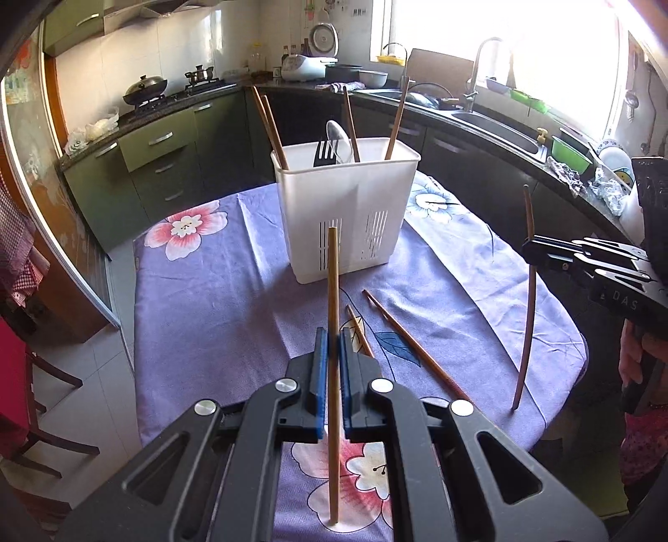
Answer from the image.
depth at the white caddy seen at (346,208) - 24.9 cm
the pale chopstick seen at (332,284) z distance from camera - 13.2 cm
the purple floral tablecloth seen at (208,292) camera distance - 31.0 cm
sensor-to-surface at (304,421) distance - 6.8 cm
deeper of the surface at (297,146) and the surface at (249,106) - The surface at (249,106)
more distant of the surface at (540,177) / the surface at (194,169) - The surface at (194,169)
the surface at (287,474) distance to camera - 17.8 cm
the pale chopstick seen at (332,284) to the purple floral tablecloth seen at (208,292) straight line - 24.2 cm
